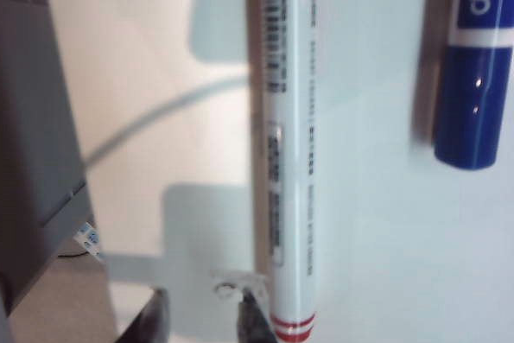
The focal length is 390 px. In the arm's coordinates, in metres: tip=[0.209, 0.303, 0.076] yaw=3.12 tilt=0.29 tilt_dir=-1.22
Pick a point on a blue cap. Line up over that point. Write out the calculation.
Blue cap: at (479, 60)
Where the gripper would land: (232, 210)
Offset right in the picture ~ 0.065 m
Offset up in the picture ~ 0.054 m
Picture right, in the arm's axes = (cos(yaw), sin(yaw)) = (cos(3.12), sin(3.12)) = (-1.000, 0.022)
Picture up, in the arm's axes = (-sin(yaw), cos(yaw)) = (-0.022, -1.000)
Move = offset right * picture right + offset up * picture up = 0.065 * (-1.000, 0.022) + 0.054 * (-0.022, -1.000) = (-0.066, -0.053) m
Goal = tip + move = (0.209, 0.303) + (-0.066, -0.053) = (0.143, 0.250) m
Distance to move = sqrt((-0.066)**2 + (-0.053)**2) = 0.085 m
Lined up before moving (within 0.02 m)? 0.085 >= 0.02, so no
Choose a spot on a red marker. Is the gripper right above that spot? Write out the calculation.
Red marker: at (288, 130)
Where the gripper would land: (232, 210)
Offset right in the picture ~ 0.017 m
Offset up in the picture ~ 0.034 m
Picture right, in the arm's axes = (cos(yaw), sin(yaw)) = (cos(3.12), sin(3.12)) = (-1.000, 0.022)
Picture up, in the arm's axes = (-sin(yaw), cos(yaw)) = (-0.022, -1.000)
Move = offset right * picture right + offset up * picture up = 0.017 * (-1.000, 0.022) + 0.034 * (-0.022, -1.000) = (-0.018, -0.034) m
Goal = tip + move = (0.209, 0.303) + (-0.018, -0.034) = (0.191, 0.269) m
Distance to move = sqrt((-0.018)**2 + (-0.034)**2) = 0.038 m
Lined up (within 0.02 m)? 0.038 >= 0.02, so no
